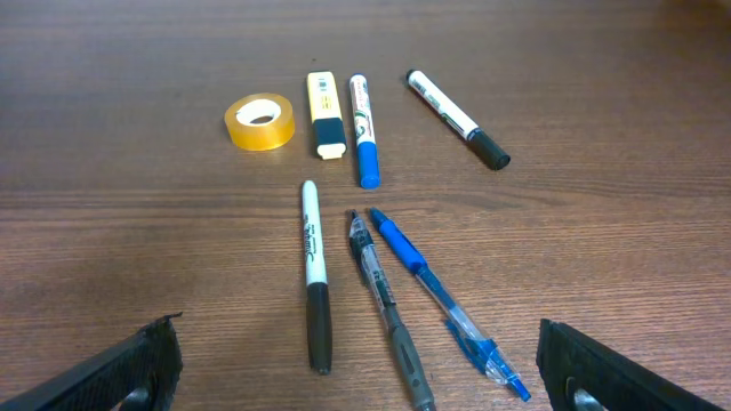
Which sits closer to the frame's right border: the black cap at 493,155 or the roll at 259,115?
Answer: the black cap
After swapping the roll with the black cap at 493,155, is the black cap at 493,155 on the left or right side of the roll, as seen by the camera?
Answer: left
